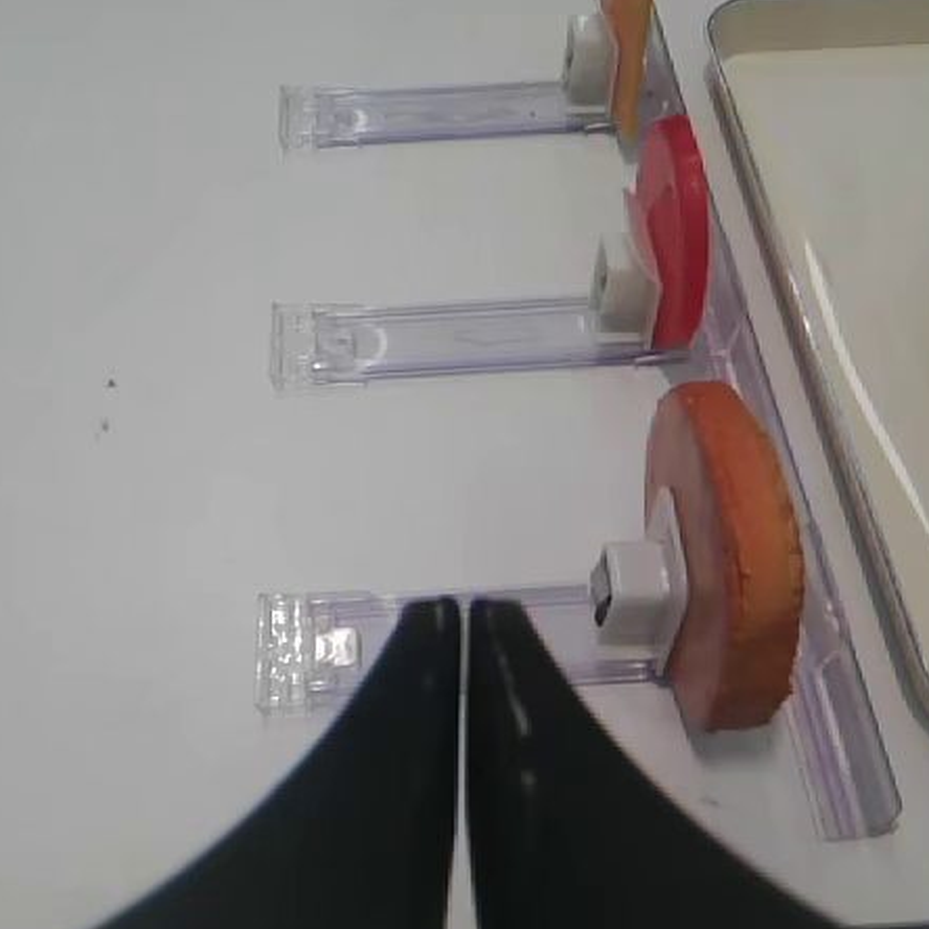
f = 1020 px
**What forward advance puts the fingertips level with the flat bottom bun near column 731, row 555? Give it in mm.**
120 millimetres.

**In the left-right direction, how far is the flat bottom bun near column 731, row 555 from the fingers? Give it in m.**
Right 0.068 metres.

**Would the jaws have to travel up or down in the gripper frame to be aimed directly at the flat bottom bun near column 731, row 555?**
Down.

